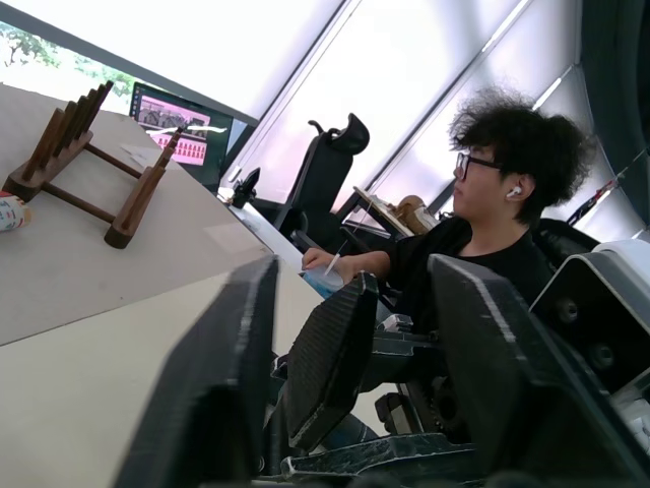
Input: Give a pixel on a seated person, and its distance along the optical axis in centimetres.
Output: (x=478, y=244), 88 cm
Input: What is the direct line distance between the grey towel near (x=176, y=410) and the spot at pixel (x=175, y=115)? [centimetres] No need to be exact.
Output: Grey towel not found.
